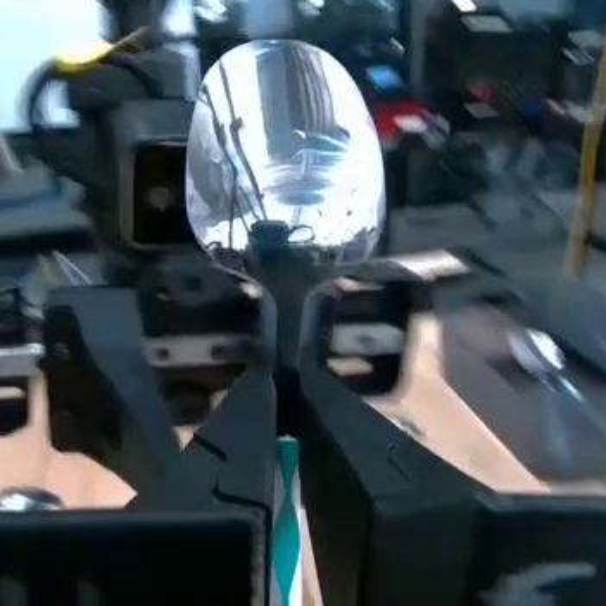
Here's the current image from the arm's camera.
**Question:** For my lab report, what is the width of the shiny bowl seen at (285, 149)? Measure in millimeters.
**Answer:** 39

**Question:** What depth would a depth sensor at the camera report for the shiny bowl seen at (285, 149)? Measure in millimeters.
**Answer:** 109

